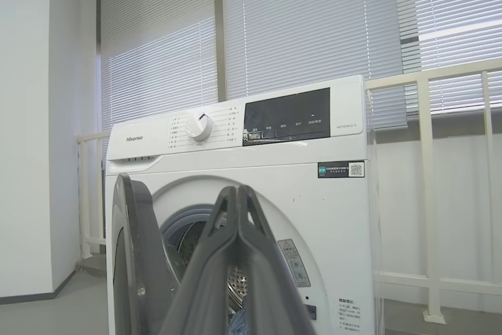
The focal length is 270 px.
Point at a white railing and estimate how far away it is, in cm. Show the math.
Pixel: (436, 283)
Endpoints: (474, 62), (491, 294)
Size in pixels = sqrt((491 - 474)**2 + (294 - 62)**2) = 233 px
True size ~ 79.8 cm
Distance from the camera = focal length * true size / size in pixels = 270 * 79.8 / 233 = 92.5 cm
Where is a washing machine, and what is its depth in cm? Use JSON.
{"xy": [276, 142], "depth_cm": 42.8}
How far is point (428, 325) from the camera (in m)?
0.951
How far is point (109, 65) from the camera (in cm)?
179.4
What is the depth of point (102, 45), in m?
1.827
